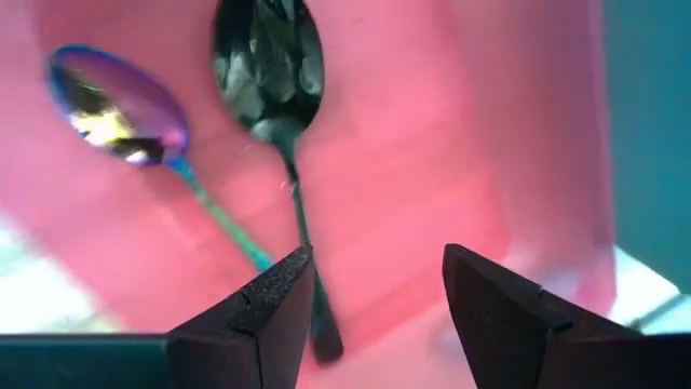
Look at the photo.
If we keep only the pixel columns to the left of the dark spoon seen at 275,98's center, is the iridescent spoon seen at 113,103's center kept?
Yes.
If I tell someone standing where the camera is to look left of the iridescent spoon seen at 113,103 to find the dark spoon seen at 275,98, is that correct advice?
No.
